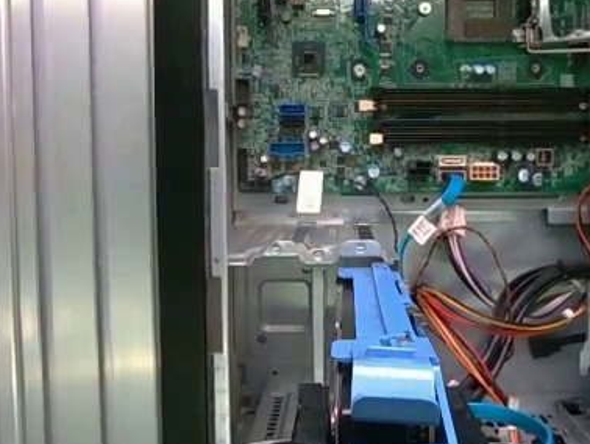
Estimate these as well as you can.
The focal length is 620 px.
Measured from the camera, the rail at column 397, row 419 is 119 mm away.
When point column 578, row 205 and point column 71, row 302 are compared by camera distance, the farther is point column 71, row 302.
The distance separating the rail at column 397, row 419 and point column 71, row 302 is roughly 367 mm.
Measured from the camera, point column 31, row 435 is 453 mm away.
Seen from the camera, point column 456, row 368 lies at a depth of 421 mm.
Measured from the camera, point column 113, row 225 is 434 mm away.
From the lens, point column 345, row 124 is about 393 mm away.
